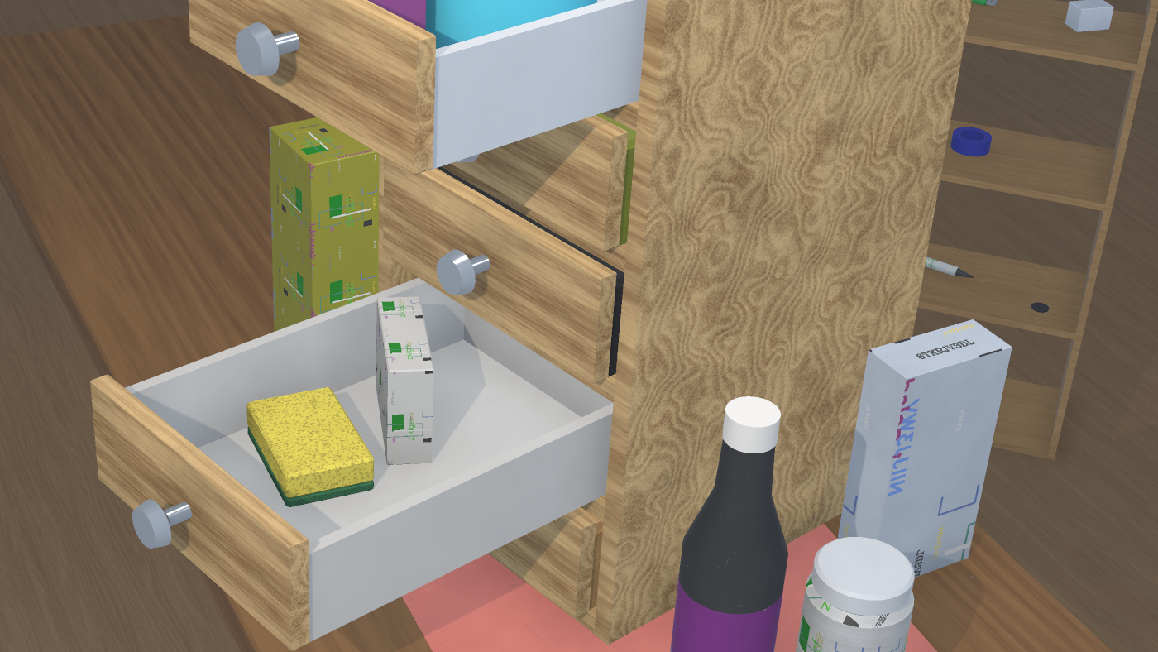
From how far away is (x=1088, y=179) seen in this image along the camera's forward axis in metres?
2.505

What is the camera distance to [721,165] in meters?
1.083

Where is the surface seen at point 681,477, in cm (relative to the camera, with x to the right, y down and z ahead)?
(6.4, 9.5, 119.1)

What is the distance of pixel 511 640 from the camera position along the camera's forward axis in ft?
3.977

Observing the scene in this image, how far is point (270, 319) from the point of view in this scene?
1528 mm

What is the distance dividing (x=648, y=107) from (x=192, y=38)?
0.260m

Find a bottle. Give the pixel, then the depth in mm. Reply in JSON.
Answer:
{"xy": [735, 544], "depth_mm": 1052}

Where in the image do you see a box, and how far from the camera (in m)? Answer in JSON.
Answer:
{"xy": [925, 443], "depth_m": 1.226}

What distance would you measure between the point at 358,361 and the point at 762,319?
0.271m

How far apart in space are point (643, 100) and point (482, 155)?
5.48 inches

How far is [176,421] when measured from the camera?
1.169 meters

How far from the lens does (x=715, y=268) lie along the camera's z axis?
3.678 feet

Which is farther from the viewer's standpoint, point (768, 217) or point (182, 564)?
point (182, 564)

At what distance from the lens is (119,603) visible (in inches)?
89.26

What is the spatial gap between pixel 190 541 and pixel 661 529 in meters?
0.294

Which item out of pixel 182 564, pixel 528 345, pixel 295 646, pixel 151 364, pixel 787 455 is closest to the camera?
pixel 295 646

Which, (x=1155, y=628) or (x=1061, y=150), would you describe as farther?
(x=1061, y=150)

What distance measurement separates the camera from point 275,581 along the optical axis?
102.4 cm

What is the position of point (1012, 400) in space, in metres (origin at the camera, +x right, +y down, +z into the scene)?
(0.625, 0.108, 2.753)
